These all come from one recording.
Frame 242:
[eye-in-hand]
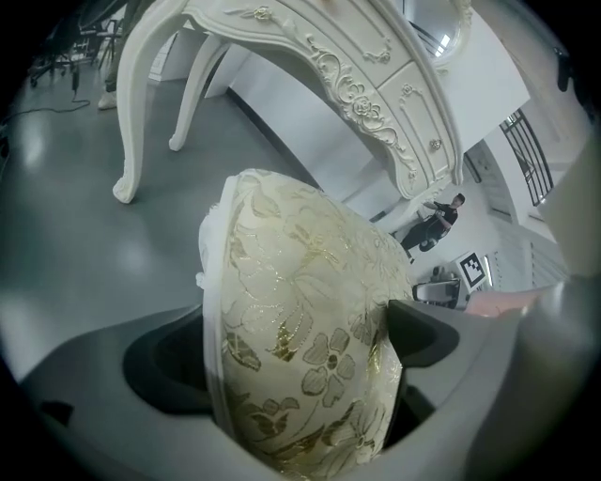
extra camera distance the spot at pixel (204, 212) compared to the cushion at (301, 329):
39.8 cm.
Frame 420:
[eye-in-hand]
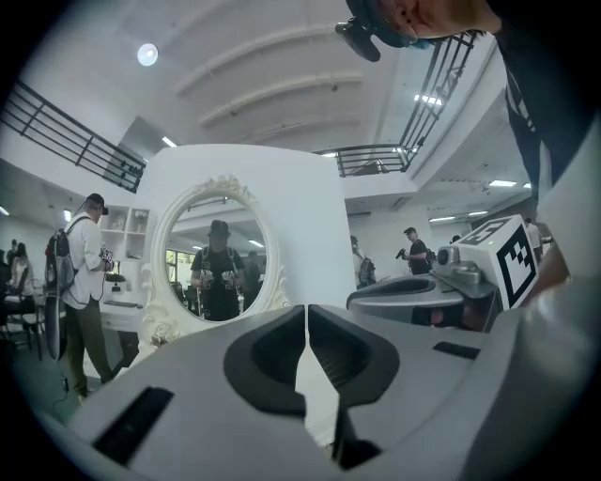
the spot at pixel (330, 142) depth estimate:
475.9 cm.
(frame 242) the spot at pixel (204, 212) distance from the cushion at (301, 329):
56.1 cm.
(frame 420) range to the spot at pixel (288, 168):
112.0 cm.
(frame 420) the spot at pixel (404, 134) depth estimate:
227.3 cm.
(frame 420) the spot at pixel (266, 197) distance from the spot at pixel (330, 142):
513.1 cm.
